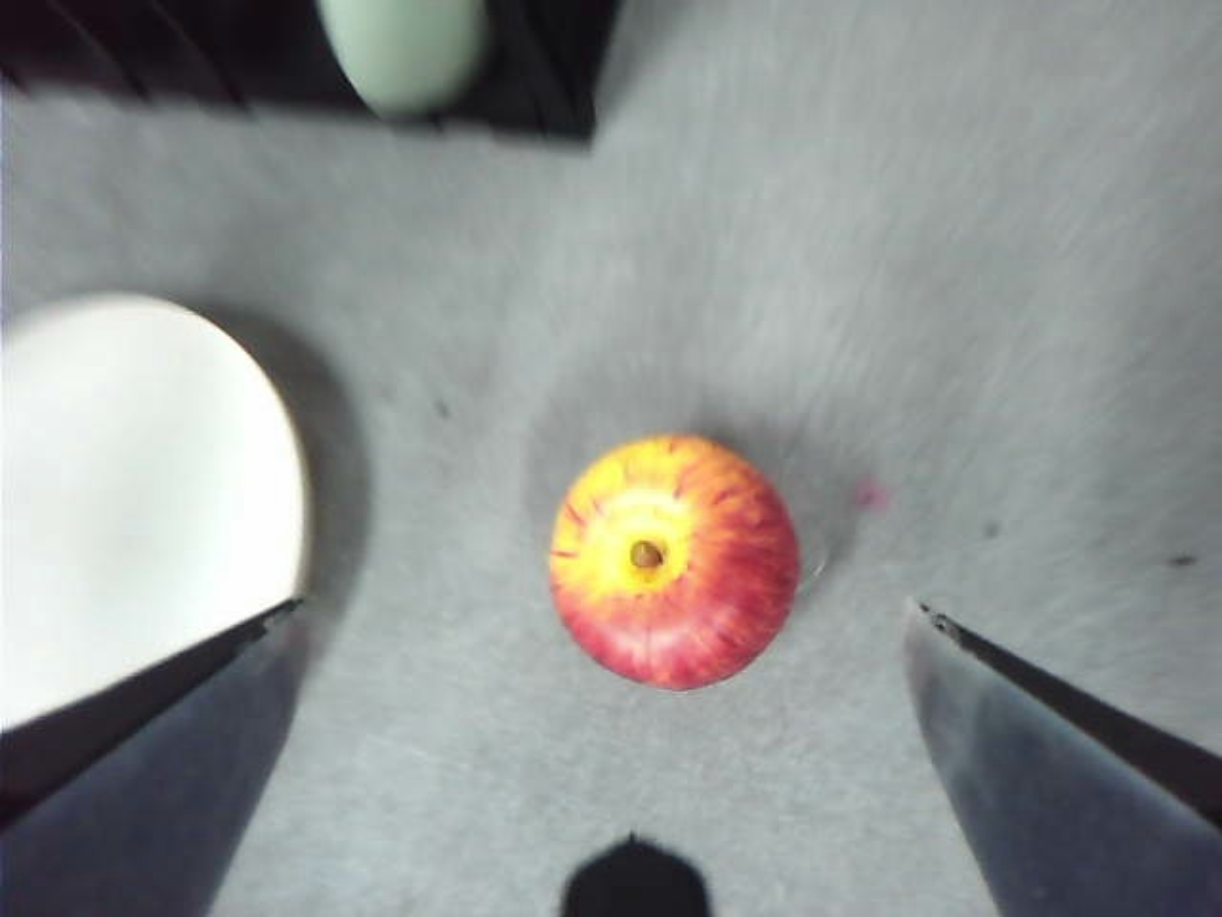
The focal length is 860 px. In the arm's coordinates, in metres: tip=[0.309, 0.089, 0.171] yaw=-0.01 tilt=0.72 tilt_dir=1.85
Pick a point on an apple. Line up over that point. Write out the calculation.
Apple: pixel (673, 558)
Going straight down, the gripper lands at: (713, 667)
Offset right in the image ≈ -0.009 m
Offset up in the image ≈ 0.028 m
Image right, in the arm's axes = (cos(yaw), sin(yaw)) = (cos(-0.01), sin(-0.01)) = (1.000, -0.010)
Image up, in the arm's axes = (-sin(yaw), cos(yaw)) = (0.010, 1.000)
Move = offset right × image right + offset up × image up = -0.009 × (1.000, -0.010) + 0.028 × (0.010, 1.000) = (-0.009, 0.028) m
Target = tip + move = (0.309, 0.089) + (-0.009, 0.028) = (0.300, 0.117) m
Distance to move = √((-0.009)² + 0.028²) = 0.029 m
Lined up already (within 0.02 m)? 0.029 ≥ 0.02, so no
